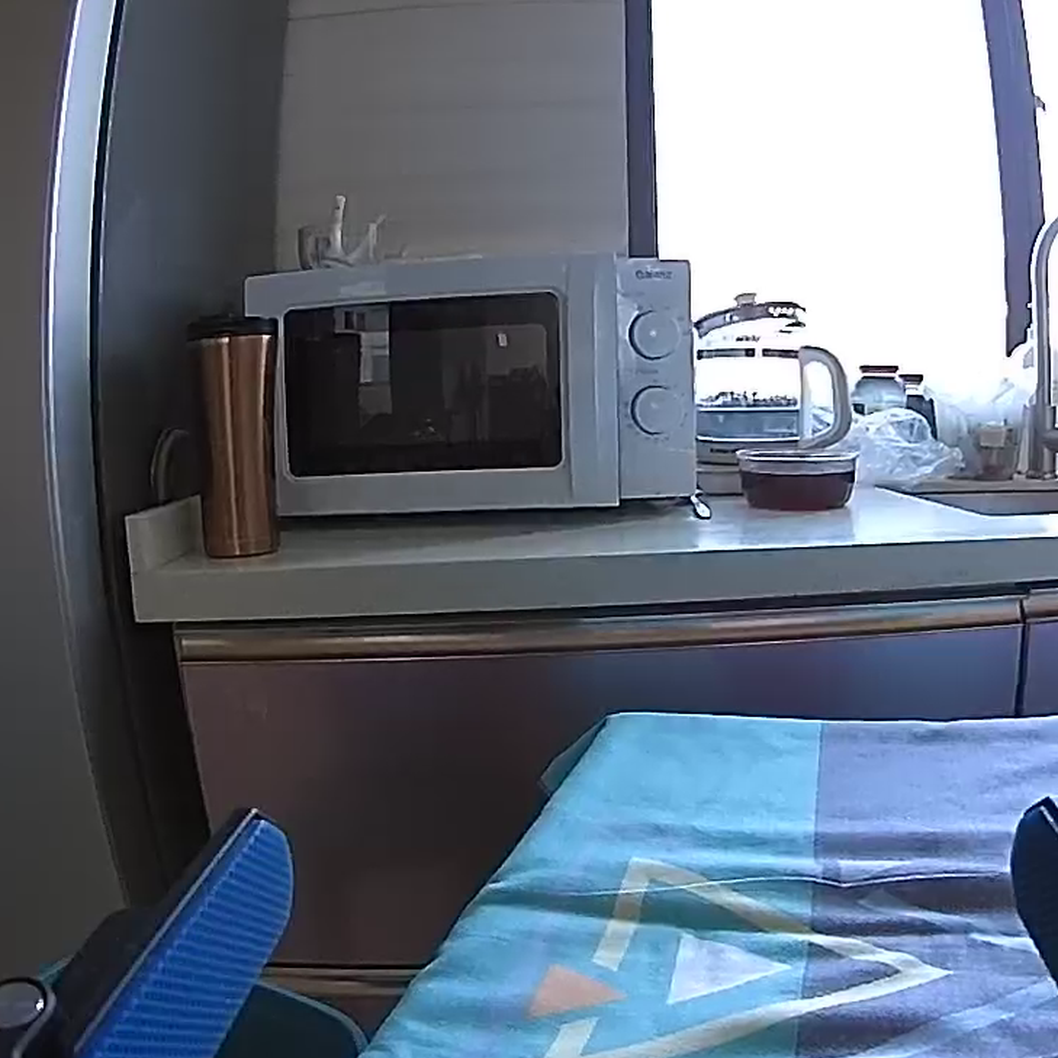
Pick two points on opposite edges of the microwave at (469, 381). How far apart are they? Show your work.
Real size ≈ 24.2 cm
Edge pixels: (465, 258), (475, 508)
Apparent size = √((475 - 465)² + (508 - 258)²) = 250 px
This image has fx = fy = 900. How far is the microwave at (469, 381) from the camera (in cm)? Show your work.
Distance = focal length · real size / apparent size = 900 · 24.2 / 250 = 87.1 cm
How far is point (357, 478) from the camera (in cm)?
84.3
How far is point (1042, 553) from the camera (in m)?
0.743
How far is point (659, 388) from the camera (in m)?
0.880
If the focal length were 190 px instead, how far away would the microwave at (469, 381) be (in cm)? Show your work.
Distance = focal length · real size / apparent size = 190 · 24.2 / 250 = 18.4 cm
